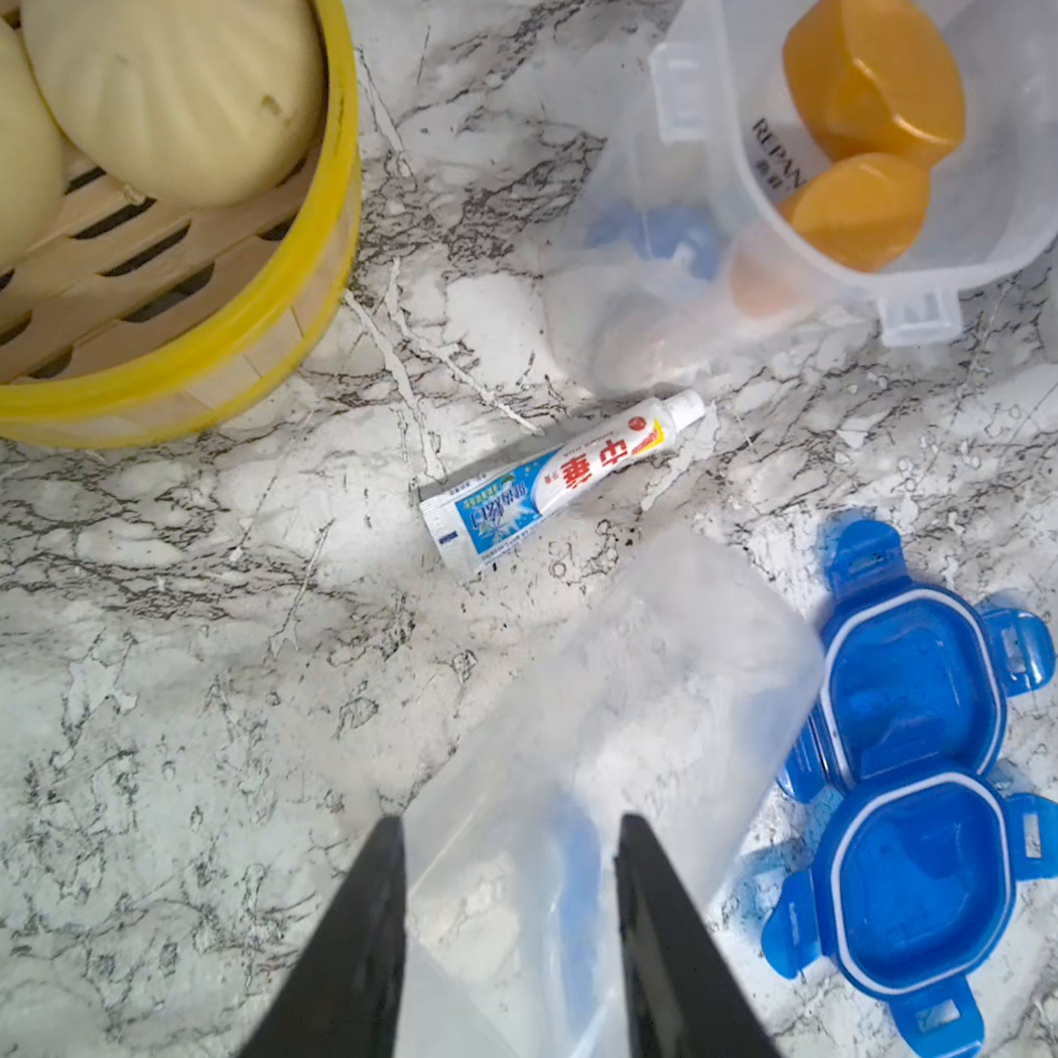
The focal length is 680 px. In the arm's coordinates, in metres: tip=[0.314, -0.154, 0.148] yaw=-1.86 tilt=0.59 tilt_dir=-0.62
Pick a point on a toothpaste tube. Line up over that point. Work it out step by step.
Toothpaste tube: pixel (486, 515)
Where the gripper would land: (412, 661)
Gap right in the image ≈ 0.024 m
Gap up in the image ≈ 0.046 m
Image right, in the arm's axes = (cos(yaw), sin(yaw)) = (cos(-1.86), sin(-1.86)) = (-0.285, -0.958)
Image up, in the arm's axes = (-sin(yaw), cos(yaw)) = (0.958, -0.285)
Move = gap right * image right + gap up * image up = 0.024 * (-0.285, -0.958) + 0.046 * (0.958, -0.285) = (0.037, -0.036) m
Target = tip + move = (0.314, -0.154) + (0.037, -0.036) = (0.351, -0.190) m
Distance to move = sqrt(0.037^2 + (-0.036)^2) = 0.052 m
Lined up before the move (within 0.02 m)? 0.052 >= 0.02, so no
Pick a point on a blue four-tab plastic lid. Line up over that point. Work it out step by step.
Blue four-tab plastic lid: pixel (929, 662)
Where the gripper would land: (412, 661)
Gap right in the image ≈ 0.199 m
Gap up in the image ≈ -0.006 m
Image right, in the arm's axes = (cos(yaw), sin(yaw)) = (cos(-1.86), sin(-1.86)) = (-0.285, -0.958)
Image up, in the arm's axes = (-sin(yaw), cos(yaw)) = (0.958, -0.285)
Move = gap right * image right + gap up * image up = 0.199 * (-0.285, -0.958) + (-0.006) * (0.958, -0.285) = (-0.062, -0.189) m
Target = tip + move = (0.314, -0.154) + (-0.062, -0.189) = (0.252, -0.343) m
Distance to move = sqrt((-0.062)^2 + (-0.189)^2) = 0.199 m
Lined up before the move (within 0.02 m)? 0.199 >= 0.02, so no
